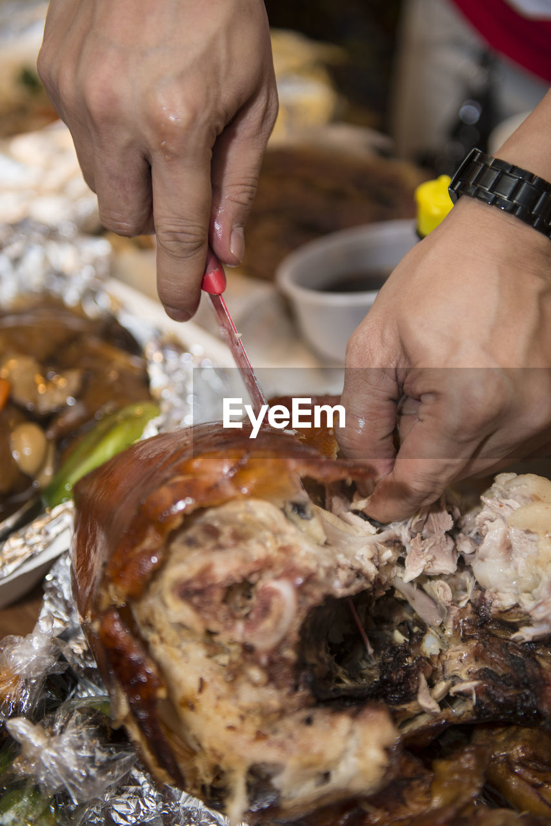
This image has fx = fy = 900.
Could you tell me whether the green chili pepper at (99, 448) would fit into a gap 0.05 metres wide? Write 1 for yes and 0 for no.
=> 1
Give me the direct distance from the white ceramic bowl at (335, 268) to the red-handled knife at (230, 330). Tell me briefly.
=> Somewhere around 0.271 metres.
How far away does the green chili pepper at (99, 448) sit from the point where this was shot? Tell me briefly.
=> About 0.553 metres from the camera.
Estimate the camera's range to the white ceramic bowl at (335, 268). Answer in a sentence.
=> The camera is 0.674 metres from the white ceramic bowl at (335, 268).
